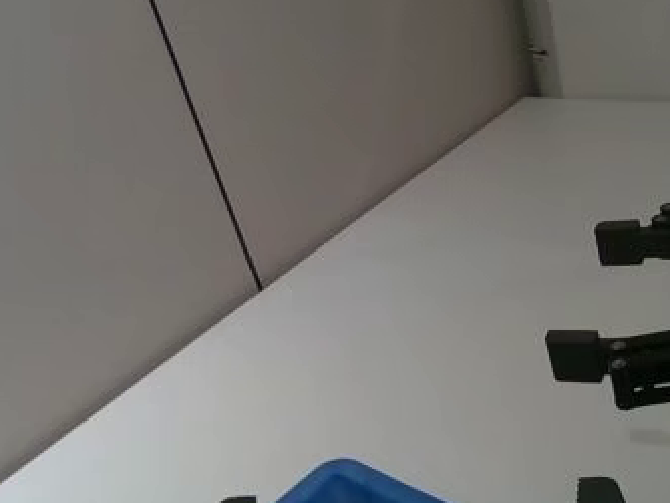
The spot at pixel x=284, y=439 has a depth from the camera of 19 inches.
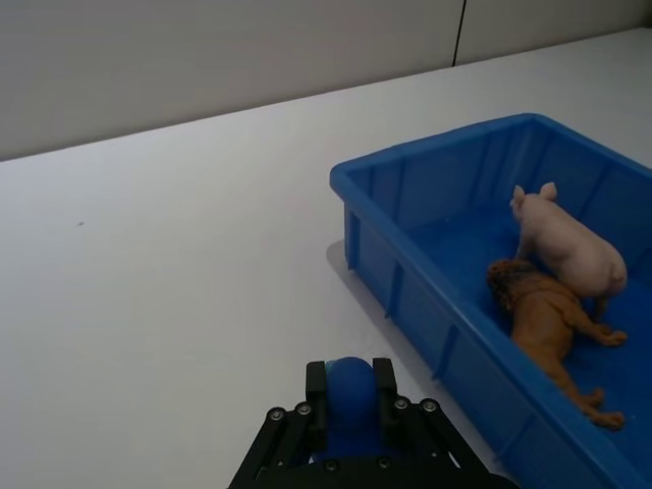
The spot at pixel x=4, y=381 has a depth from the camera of 9 inches.
